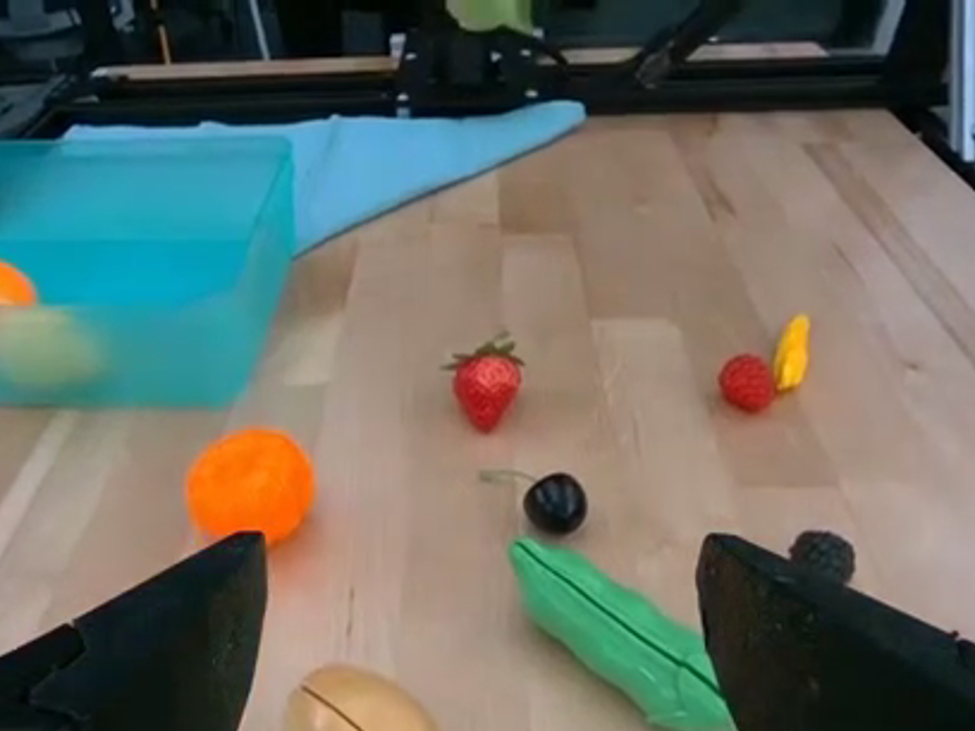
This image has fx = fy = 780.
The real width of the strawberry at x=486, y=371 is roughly 3.2 cm.
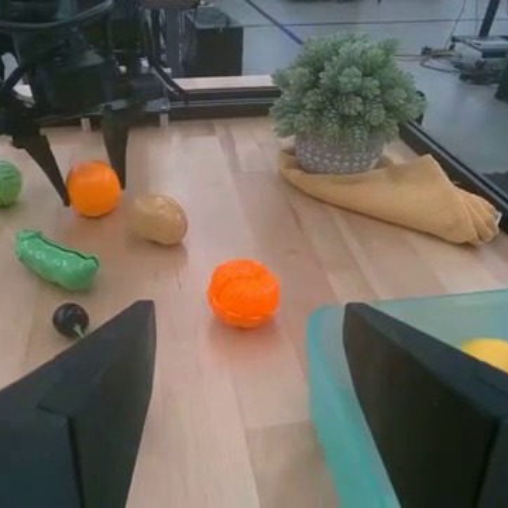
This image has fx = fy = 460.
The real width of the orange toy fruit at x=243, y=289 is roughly 5.0 cm.
